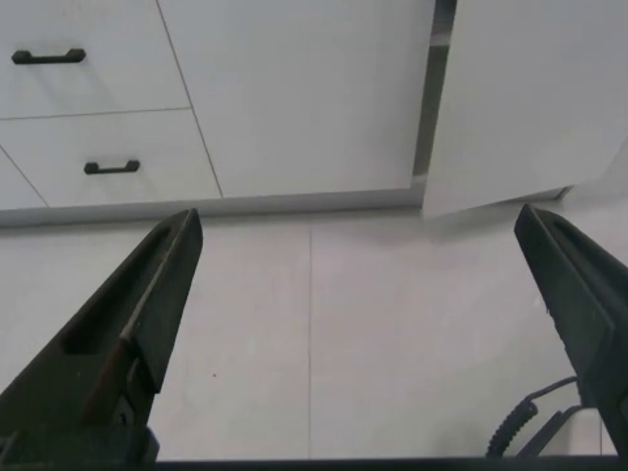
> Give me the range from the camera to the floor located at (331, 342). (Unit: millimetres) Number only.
773
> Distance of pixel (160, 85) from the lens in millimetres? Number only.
688
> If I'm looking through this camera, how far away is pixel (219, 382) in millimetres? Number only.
734
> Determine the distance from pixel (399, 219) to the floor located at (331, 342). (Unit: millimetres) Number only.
335
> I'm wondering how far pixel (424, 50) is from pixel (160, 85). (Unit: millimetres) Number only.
419
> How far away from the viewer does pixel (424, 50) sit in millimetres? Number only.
655
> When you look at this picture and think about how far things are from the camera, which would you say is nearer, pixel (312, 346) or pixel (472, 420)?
pixel (472, 420)
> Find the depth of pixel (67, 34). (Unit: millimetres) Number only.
626
